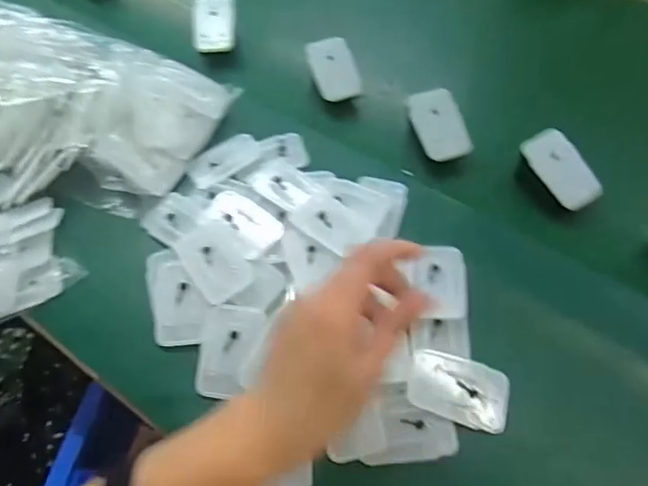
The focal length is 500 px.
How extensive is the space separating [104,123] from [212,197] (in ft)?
0.381

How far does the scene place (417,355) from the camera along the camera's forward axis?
371 mm

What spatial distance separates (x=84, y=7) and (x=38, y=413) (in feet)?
1.635

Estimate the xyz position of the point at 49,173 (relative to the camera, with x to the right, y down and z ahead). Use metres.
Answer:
(-0.246, -0.062, 0.442)

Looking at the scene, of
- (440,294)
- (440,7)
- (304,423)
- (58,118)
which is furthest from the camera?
(440,7)

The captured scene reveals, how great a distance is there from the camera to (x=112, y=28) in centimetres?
65.2

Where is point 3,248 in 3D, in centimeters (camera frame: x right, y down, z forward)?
(-25.3, 0.5, 38.9)

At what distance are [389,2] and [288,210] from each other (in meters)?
0.497

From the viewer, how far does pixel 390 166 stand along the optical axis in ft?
1.594

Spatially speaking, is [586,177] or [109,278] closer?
[586,177]

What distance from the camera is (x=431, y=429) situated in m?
0.349

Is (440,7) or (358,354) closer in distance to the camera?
(358,354)

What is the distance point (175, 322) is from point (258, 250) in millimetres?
87

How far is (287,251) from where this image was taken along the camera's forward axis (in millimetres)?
402

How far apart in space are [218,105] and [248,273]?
0.184 meters

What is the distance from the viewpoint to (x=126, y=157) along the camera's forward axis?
444 mm

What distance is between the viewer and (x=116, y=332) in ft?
1.587

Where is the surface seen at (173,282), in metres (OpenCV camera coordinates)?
(-0.122, 0.032, 0.401)

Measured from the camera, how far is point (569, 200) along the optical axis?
0.423m

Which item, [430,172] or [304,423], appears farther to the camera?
[430,172]

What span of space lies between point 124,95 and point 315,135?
18.5 centimetres

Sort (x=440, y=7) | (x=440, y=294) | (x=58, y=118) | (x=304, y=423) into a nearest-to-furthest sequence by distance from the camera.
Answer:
(x=304, y=423)
(x=440, y=294)
(x=58, y=118)
(x=440, y=7)

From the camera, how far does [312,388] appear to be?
0.252 meters
